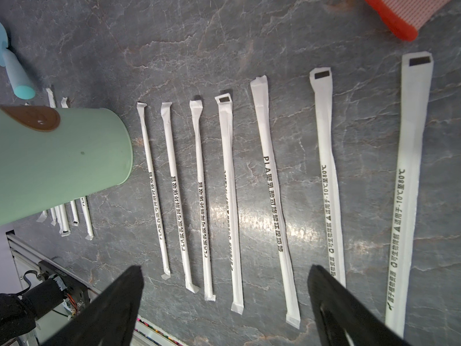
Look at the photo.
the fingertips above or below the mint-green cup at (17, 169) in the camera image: below
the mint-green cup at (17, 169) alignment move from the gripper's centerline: left 18 centimetres, then up 1 centimetre
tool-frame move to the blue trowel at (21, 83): left 33 centimetres, then up 6 centimetres, then forward 27 centimetres
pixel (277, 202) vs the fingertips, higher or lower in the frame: higher
